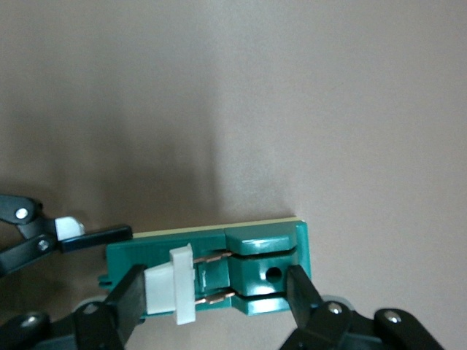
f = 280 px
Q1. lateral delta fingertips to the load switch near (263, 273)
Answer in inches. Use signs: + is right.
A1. 1.0

